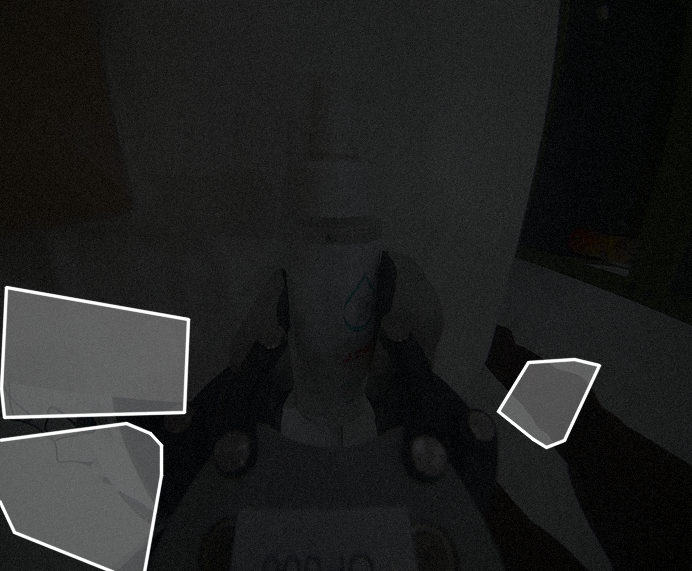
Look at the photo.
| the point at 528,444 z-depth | 1021 mm |
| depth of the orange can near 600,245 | 558 mm |
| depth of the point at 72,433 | 942 mm |
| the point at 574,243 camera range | 617 mm |
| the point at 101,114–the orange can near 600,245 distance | 843 mm |
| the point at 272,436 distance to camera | 62 mm |
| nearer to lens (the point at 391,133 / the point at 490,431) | The point at 490,431 |
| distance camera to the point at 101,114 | 115 mm |
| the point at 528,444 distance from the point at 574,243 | 892 mm |
